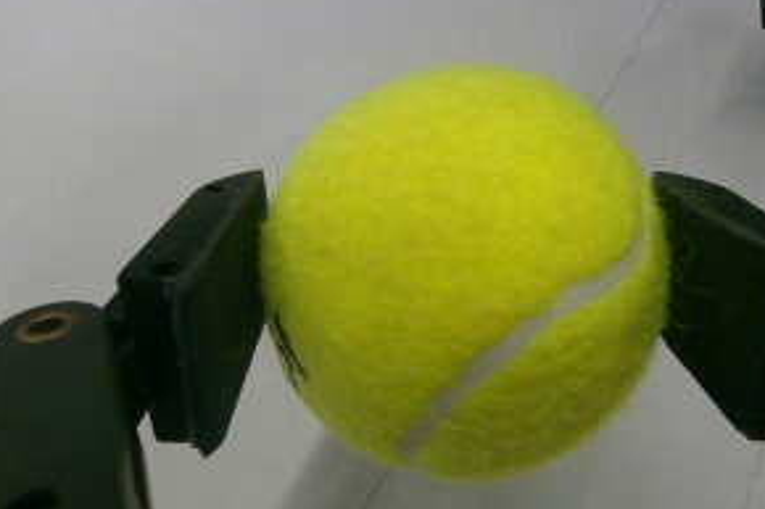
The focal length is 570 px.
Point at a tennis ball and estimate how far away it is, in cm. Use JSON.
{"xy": [462, 246], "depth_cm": 7.7}
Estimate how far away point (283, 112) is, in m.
0.208
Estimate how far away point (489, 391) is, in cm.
7.8
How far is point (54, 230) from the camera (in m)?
0.177
